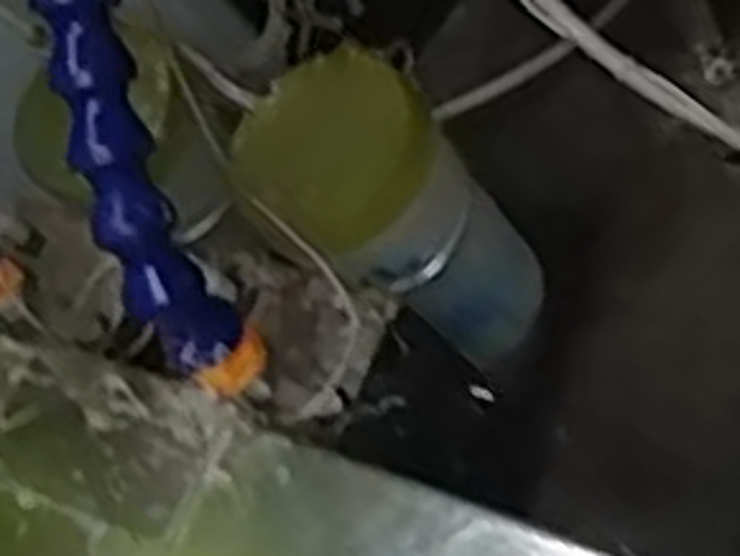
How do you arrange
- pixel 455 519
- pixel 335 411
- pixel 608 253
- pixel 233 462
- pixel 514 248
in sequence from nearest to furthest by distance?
pixel 455 519 → pixel 233 462 → pixel 335 411 → pixel 514 248 → pixel 608 253

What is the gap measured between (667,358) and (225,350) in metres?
0.877

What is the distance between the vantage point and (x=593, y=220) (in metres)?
1.192

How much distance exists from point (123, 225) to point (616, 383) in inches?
33.69

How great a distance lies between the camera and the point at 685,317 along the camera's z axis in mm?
1248

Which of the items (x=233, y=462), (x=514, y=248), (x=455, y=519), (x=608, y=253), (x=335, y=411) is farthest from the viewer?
(x=608, y=253)

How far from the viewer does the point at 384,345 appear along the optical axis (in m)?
0.496

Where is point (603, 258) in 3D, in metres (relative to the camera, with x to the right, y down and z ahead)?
(0.187, -0.015, 1.183)

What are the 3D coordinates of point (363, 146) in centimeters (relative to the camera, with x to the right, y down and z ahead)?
(-0.2, -4.5, 50.6)

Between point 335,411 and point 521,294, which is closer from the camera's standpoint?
point 335,411

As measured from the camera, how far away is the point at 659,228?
1.204m

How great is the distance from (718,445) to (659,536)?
10.2 centimetres

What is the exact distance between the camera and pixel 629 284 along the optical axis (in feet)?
3.902

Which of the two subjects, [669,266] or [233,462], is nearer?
[233,462]

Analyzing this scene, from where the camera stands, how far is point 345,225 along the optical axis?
1.629 ft

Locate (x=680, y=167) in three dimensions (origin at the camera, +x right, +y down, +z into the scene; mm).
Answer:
(250, -89, 1202)

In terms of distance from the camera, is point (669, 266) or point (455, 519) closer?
point (455, 519)

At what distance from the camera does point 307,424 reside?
1.567 feet

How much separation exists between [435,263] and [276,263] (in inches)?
2.25

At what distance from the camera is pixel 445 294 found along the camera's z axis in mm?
538

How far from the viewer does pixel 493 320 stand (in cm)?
56.1

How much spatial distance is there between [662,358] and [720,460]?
5.56 inches

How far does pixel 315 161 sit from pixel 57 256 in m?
0.139
